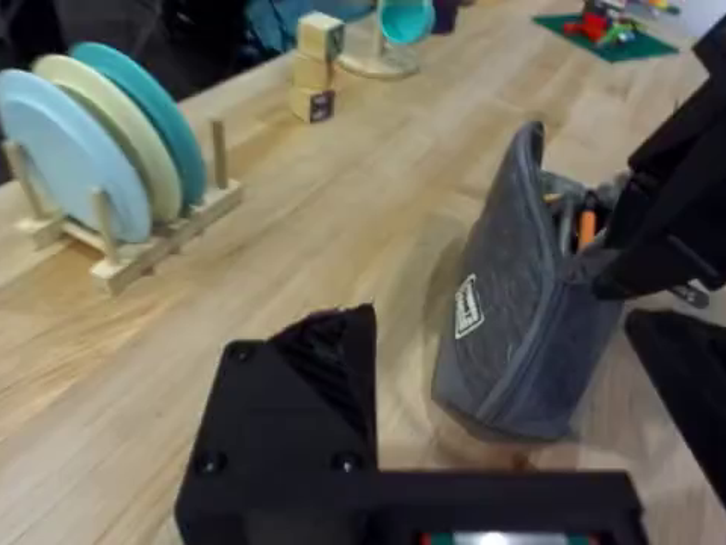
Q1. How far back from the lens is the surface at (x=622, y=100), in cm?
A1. Depth: 66.1 centimetres.

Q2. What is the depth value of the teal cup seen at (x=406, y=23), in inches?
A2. 23.4 inches or so.

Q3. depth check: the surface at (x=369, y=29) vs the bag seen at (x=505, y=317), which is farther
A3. The surface at (x=369, y=29) is more distant.

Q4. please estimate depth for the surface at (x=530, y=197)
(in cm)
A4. 30.3 centimetres.

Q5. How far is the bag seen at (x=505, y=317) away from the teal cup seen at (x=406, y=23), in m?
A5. 0.429 metres

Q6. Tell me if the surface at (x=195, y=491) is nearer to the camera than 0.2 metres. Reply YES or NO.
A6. YES

